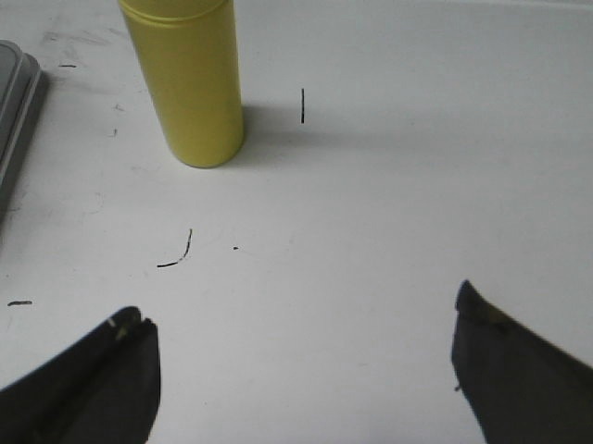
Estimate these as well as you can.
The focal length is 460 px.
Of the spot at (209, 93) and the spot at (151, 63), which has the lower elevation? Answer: The spot at (209, 93)
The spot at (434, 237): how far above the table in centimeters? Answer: 0.0 centimeters
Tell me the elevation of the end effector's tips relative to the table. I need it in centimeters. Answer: 19.5 centimeters
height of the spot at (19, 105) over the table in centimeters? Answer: 2.4 centimeters
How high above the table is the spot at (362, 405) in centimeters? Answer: 0.0 centimeters
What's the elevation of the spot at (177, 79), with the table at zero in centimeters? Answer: 10.0 centimeters
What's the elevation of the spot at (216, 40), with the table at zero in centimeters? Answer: 12.4 centimeters
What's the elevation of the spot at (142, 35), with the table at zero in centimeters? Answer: 13.0 centimeters
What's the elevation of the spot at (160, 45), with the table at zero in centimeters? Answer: 12.7 centimeters
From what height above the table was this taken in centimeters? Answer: 31.3 centimeters
